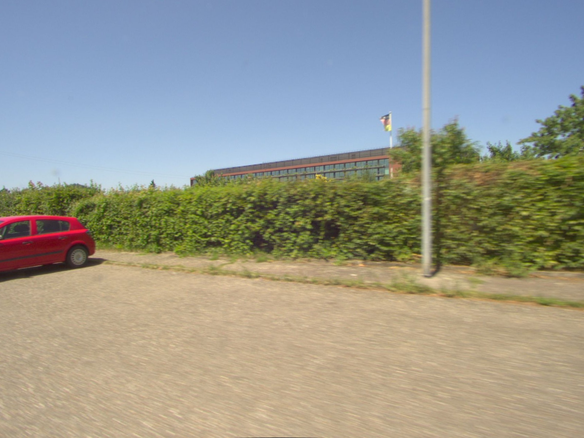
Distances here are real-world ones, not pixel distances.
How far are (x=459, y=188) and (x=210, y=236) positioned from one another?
6752 mm

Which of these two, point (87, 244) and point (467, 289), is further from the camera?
point (87, 244)

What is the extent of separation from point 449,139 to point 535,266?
3.79 meters

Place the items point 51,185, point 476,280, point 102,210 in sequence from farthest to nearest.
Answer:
1. point 51,185
2. point 102,210
3. point 476,280

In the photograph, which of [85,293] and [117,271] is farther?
[117,271]

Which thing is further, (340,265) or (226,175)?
(226,175)

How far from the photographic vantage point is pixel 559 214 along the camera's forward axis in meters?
6.44

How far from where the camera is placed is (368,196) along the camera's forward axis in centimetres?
834

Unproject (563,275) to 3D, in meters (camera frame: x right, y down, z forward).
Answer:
(4.74, 0.95, 6.46)

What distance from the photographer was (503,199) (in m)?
6.82

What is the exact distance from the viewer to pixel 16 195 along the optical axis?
639 inches

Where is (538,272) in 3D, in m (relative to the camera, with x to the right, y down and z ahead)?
(4.45, 0.92, 6.65)

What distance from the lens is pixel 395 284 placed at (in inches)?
248

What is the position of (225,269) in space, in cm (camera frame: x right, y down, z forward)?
(-159, 114, 839)

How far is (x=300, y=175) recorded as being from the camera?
943 centimetres

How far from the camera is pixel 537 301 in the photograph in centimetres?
521

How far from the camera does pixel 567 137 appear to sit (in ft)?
53.7

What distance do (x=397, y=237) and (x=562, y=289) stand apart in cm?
299

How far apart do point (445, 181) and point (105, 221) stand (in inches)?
446

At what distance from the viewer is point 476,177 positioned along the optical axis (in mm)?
7129

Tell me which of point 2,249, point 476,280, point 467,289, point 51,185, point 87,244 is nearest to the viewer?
point 467,289

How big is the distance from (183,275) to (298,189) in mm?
3356

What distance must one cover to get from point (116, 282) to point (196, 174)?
24.7 metres
